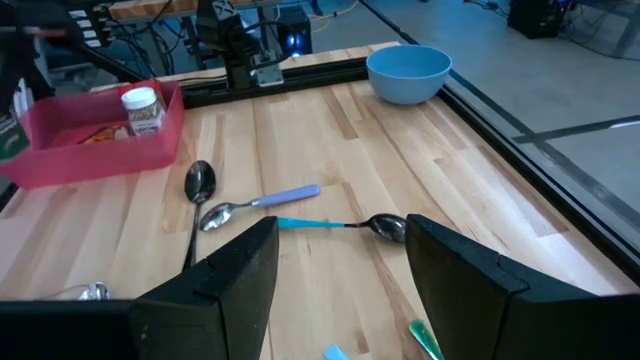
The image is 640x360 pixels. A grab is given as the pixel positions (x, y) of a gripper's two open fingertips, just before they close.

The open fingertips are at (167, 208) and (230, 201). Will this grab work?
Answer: No

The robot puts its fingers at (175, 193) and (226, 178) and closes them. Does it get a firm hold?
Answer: Yes

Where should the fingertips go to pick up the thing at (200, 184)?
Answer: [[179, 188], [222, 183]]

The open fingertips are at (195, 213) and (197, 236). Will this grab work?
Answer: No

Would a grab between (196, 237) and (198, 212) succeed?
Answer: No

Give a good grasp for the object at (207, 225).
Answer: [[249, 198], [254, 220]]

